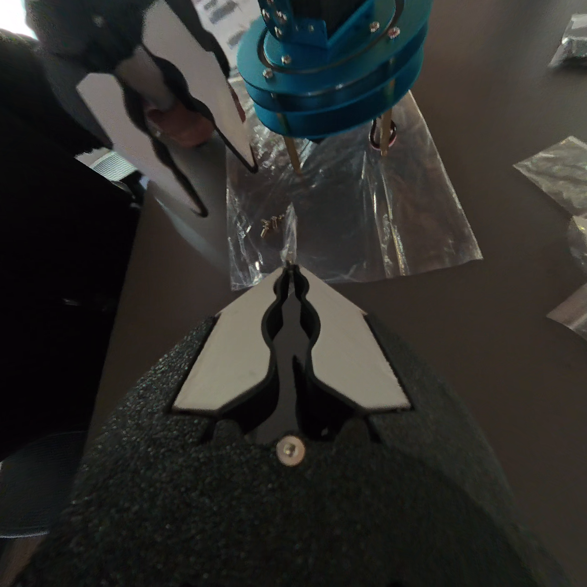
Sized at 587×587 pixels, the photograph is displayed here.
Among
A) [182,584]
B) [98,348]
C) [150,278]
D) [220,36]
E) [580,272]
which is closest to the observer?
[182,584]

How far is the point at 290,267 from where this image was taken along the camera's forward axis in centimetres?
13.5

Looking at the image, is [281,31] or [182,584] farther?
[281,31]

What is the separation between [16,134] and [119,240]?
0.432ft

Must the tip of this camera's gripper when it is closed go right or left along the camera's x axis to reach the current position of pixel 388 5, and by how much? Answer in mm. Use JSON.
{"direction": "right", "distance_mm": 55}

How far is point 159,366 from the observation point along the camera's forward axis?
0.075m

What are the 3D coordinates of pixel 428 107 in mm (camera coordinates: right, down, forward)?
(111, -153, 203)

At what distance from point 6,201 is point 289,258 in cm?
29.1

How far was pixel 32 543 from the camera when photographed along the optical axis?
0.954 meters

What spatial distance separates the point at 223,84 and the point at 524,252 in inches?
7.95

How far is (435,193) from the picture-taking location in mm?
176

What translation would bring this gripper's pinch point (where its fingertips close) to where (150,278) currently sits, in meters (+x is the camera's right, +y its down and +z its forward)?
(-0.128, 0.002, 0.070)

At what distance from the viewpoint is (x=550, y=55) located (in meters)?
0.188

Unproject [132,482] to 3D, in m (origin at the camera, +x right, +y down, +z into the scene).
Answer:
(-0.031, 0.036, 0.047)

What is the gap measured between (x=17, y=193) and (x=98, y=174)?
0.384 feet

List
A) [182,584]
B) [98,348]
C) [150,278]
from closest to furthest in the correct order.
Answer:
1. [182,584]
2. [150,278]
3. [98,348]

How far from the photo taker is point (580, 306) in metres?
0.130

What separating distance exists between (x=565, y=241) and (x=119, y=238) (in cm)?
44.6

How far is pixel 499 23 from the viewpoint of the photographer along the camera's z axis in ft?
0.698

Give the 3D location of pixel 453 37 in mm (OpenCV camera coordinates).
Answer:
(144, -231, 222)

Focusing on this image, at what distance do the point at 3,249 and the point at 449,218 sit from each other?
15.01 inches

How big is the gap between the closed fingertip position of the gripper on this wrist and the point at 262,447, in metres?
0.111

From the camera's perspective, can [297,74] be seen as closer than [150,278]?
Yes

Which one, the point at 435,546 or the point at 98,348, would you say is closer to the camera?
the point at 435,546

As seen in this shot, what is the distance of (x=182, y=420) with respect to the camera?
0.200ft

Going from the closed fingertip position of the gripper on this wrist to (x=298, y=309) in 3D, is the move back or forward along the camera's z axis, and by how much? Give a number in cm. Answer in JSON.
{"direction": "forward", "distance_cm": 2.2}

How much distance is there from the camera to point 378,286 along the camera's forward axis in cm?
16.4
